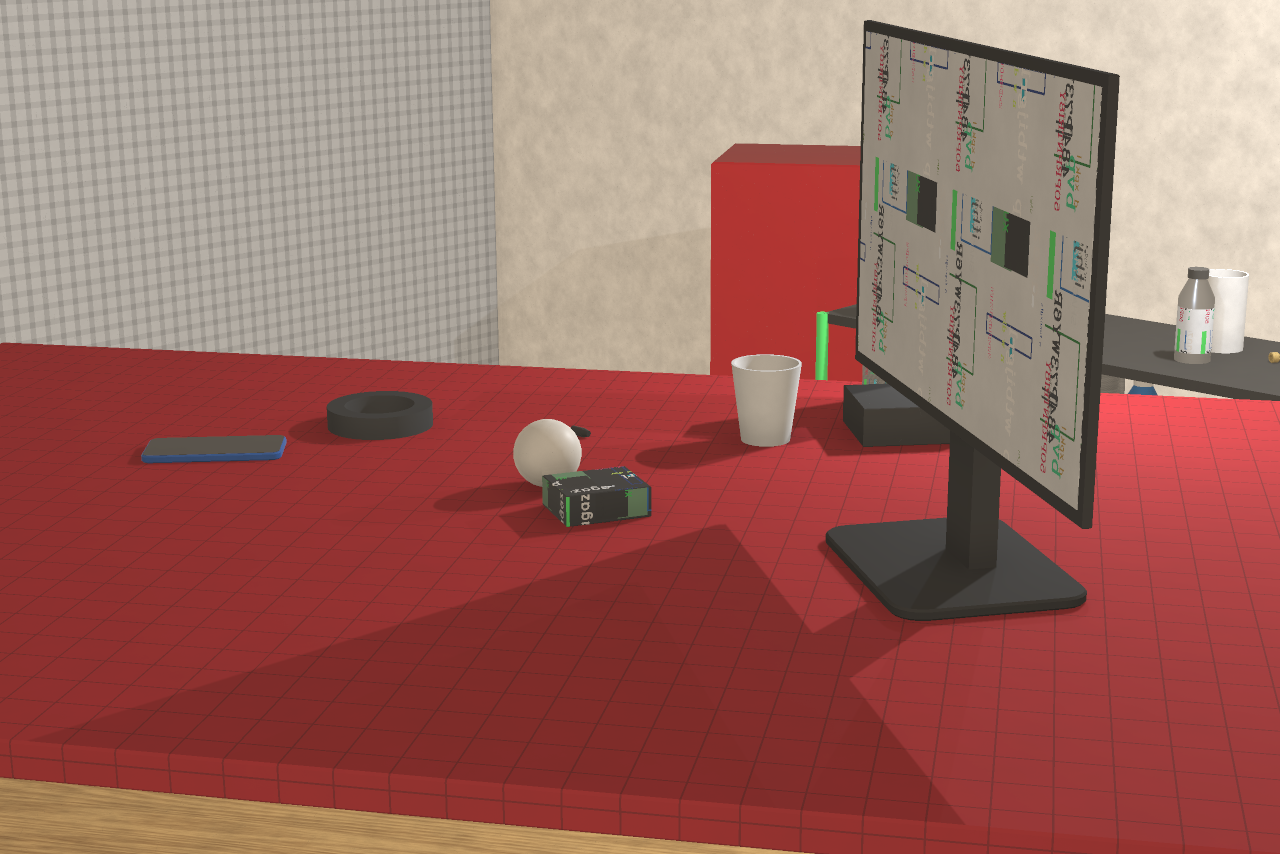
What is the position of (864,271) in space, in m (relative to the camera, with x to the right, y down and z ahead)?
(0.212, -0.147, 1.852)

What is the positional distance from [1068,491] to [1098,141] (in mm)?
257

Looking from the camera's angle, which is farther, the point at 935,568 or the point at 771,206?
the point at 771,206

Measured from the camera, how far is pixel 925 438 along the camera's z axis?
2053 mm

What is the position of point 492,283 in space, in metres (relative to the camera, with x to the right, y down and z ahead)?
(-0.446, -0.434, 5.918)

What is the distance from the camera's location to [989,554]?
1660 millimetres

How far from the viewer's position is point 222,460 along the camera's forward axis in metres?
2.009

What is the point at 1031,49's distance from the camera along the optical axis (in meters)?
4.514

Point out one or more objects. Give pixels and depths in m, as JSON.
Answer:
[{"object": "box", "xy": [596, 496], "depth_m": 1.805}, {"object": "cup", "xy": [766, 397], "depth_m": 2.030}]

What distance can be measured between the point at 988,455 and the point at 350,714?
54.8 centimetres

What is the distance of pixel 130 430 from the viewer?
2.124 metres

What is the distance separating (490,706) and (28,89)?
3.674 meters

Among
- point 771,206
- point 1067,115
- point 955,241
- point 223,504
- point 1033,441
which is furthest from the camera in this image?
point 771,206

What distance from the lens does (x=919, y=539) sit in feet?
5.692

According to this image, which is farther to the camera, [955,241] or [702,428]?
[702,428]

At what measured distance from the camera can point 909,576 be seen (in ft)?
5.394

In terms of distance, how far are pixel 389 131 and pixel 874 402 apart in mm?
3674

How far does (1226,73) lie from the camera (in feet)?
13.787
